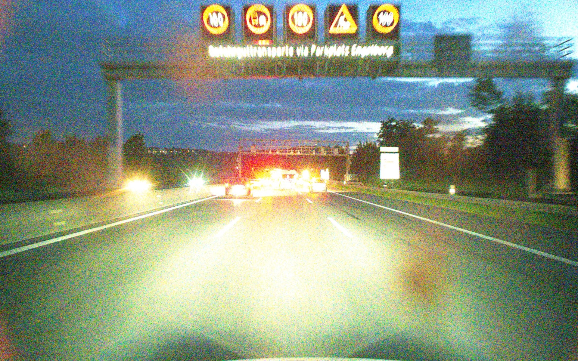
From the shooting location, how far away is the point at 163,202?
23735 mm

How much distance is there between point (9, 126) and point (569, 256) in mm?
54639

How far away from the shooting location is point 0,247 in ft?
32.7

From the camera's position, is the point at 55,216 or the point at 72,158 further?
the point at 72,158

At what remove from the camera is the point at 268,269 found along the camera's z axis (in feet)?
26.6

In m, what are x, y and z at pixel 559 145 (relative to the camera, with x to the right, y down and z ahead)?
(12.51, -1.46, 22.91)

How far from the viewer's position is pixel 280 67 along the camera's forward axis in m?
22.6

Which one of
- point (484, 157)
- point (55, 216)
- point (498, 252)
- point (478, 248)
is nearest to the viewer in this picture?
point (498, 252)

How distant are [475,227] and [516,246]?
15.5ft

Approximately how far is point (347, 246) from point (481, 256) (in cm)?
281

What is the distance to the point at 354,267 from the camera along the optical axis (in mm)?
8302

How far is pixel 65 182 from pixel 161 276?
215 ft

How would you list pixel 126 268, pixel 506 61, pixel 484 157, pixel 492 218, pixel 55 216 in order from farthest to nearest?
pixel 484 157 → pixel 506 61 → pixel 492 218 → pixel 55 216 → pixel 126 268

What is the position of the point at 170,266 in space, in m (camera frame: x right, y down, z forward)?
(-2.10, 1.43, 8.25)

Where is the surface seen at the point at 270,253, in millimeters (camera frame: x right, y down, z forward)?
(-464, 1470, 9831)

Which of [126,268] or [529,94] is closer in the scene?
[126,268]

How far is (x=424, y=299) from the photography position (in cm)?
616

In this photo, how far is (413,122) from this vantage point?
69.7 m

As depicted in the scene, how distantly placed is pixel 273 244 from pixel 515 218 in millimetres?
12521

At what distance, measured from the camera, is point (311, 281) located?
23.5ft

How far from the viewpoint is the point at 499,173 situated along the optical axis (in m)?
32.7

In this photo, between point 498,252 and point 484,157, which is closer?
point 498,252

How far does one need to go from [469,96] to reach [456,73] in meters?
12.9
